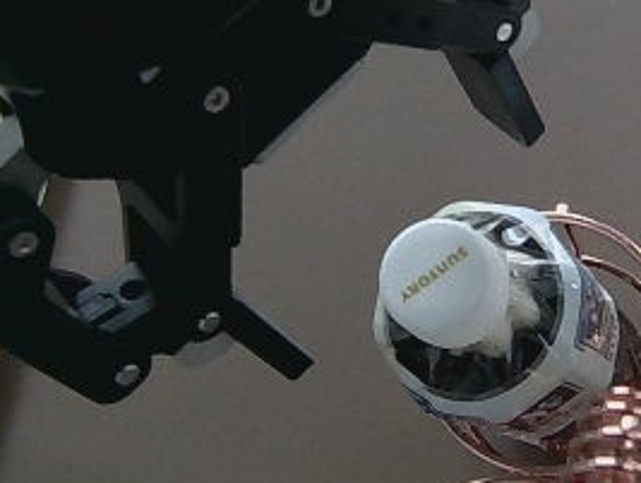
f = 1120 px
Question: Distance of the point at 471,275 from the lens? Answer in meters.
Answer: about 0.292 meters

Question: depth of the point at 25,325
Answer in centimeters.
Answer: about 22.3 centimeters

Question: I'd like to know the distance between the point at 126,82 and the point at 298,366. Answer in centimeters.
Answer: about 10.9 centimeters

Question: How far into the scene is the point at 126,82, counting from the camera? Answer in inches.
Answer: about 7.3 inches

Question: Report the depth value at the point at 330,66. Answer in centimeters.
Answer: about 21.4 centimeters

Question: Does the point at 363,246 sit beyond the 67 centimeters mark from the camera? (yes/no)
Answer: no

